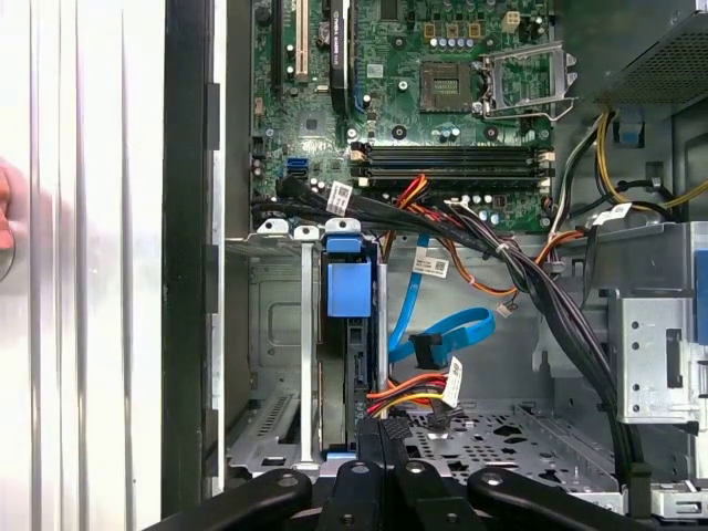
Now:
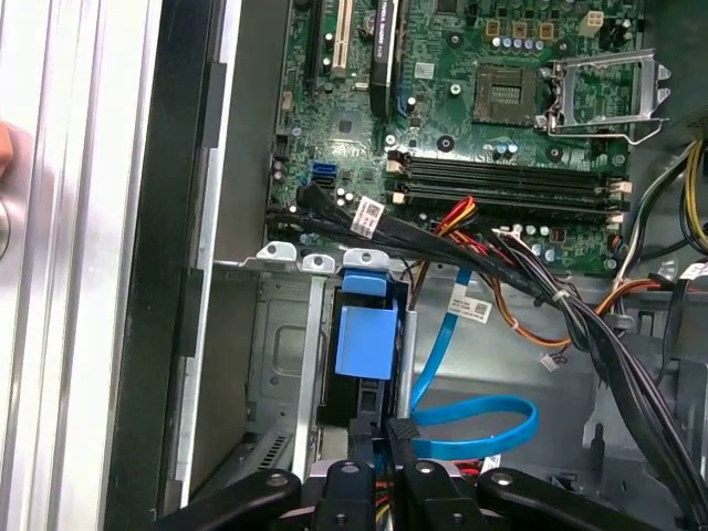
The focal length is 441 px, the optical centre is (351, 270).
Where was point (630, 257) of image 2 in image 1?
[559, 214]
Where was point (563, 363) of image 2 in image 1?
[515, 309]
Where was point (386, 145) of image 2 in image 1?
[348, 138]
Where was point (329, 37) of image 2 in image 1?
[290, 47]
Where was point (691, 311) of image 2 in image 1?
[603, 249]
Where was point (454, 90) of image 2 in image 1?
[402, 86]
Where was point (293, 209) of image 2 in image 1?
[274, 199]
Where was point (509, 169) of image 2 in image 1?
[454, 150]
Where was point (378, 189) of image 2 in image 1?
[345, 176]
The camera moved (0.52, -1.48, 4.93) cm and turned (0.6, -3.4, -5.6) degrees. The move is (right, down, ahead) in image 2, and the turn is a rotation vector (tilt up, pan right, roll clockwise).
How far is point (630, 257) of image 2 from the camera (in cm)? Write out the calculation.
Match in image 1: (559, 214)
Lens distortion: small
Corrected for the turn = (559, 214) rotated by (-0.6, 3.4, 5.6) degrees = (596, 239)
Shift in x = 596 - 630 = -34 px
Pixels from centre = 596 - 351 = 245 px
Depth = (focal length * move right - pixels from centre * move ahead) / shift = (441 * 0.52 - 245 * 4.93) / (-34) = (229.32 - 1207.85) / (-34) = -978.53 / (-34) = 28.8 cm
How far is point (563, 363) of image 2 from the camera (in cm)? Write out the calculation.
Match in image 1: (515, 309)
Lens distortion: small
Corrected for the turn = (515, 309) rotated by (-0.6, 3.4, 5.6) degrees = (541, 332)
Shift in y = 332 - 363 = -31 px
Pixels from centre = 332 - 270 = 62 px
Depth = (focal length * move down - pixels from centre * move ahead) / shift = (441 * (-1.48) - 62 * 4.93) / (-31) = (-652.68 - 305.66) / (-31) = -958.34 / (-31) = 30.9 cm
